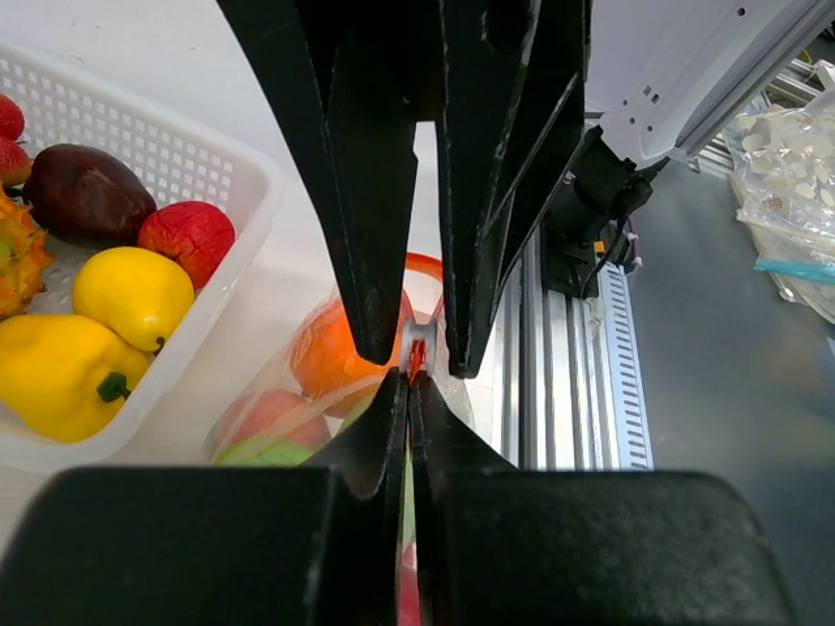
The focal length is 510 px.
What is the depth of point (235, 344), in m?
0.417
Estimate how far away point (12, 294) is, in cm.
31.2
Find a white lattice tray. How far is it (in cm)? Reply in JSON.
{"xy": [184, 162], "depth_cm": 40.3}
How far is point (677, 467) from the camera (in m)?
0.503
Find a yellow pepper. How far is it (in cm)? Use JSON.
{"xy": [71, 372], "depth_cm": 29.7}
